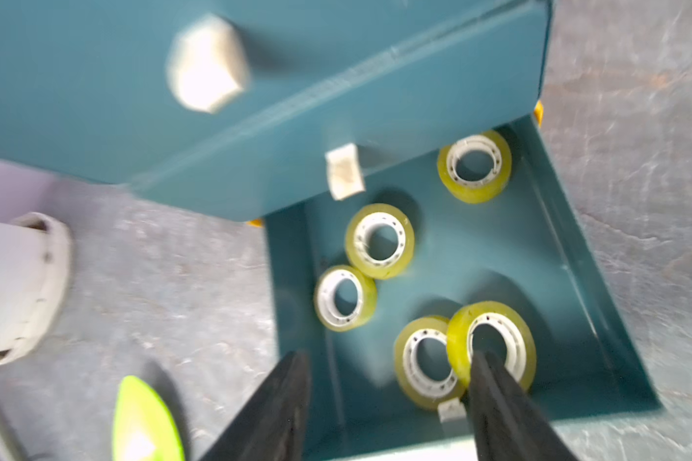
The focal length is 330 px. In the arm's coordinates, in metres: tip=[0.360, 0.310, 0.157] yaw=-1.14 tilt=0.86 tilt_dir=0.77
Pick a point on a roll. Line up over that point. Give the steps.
Roll: pixel (473, 192)
Where the gripper would land: (455, 342)
Error right in the picture: about 0.015 m
Error up in the picture: about 0.088 m
Picture right, in the arm's axes = (cos(yaw), sin(yaw)) = (cos(-1.14), sin(-1.14)) = (0.418, -0.909)
Picture up, in the arm's axes = (-sin(yaw), cos(yaw)) = (0.909, 0.418)
Move = error right * picture right + error up * picture up = 0.015 * (0.418, -0.909) + 0.088 * (0.909, 0.418) = (0.086, 0.023) m
New position = tip + move = (0.360, 0.310) + (0.086, 0.023) = (0.446, 0.333) m
Length of the move = sqrt(0.086^2 + 0.023^2) = 0.089 m
Lined up before the move (within 0.02 m)? 0.089 >= 0.02, so no
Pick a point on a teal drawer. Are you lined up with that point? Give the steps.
Teal drawer: pixel (506, 249)
Where the gripper would land: (455, 342)
Error right in the picture: about 0.032 m
Error up in the picture: about 0.053 m
Picture right, in the arm's axes = (cos(yaw), sin(yaw)) = (cos(-1.14), sin(-1.14)) = (0.418, -0.909)
Picture up, in the arm's axes = (-sin(yaw), cos(yaw)) = (0.909, 0.418)
Move = error right * picture right + error up * picture up = 0.032 * (0.418, -0.909) + 0.053 * (0.909, 0.418) = (0.062, -0.007) m
New position = tip + move = (0.360, 0.310) + (0.062, -0.007) = (0.422, 0.303) m
Length of the move = sqrt(0.062^2 + (-0.007)^2) = 0.062 m
Lined up (within 0.02 m)? 0.062 >= 0.02, so no
